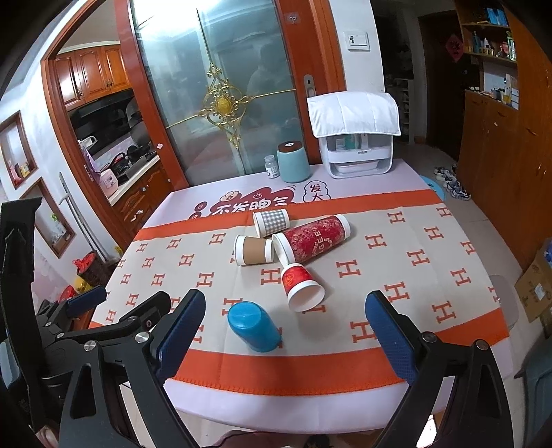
(1) Does the small red paper cup seen at (305,293) exceed the width that fits between gripper fingers opened to 1.2 in? True or false?
Solution: True
(2) If the small red paper cup seen at (305,293) marks the destination, how far should the large red cup seen at (297,244) travel left/right, up/down and forward/back as the camera sees it? Answer in inches. Count right and up and forward as positive.
Solution: [0.5, -3.6, -2.2]
(3) To get the blue cup seen at (250,321) onto the large red cup seen at (297,244), is the required image direction down or up?
Solution: up
(4) In comparison to the blue cup seen at (250,321), how is the large red cup seen at (297,244) placed relative to the camera: closer or farther?
Solution: farther
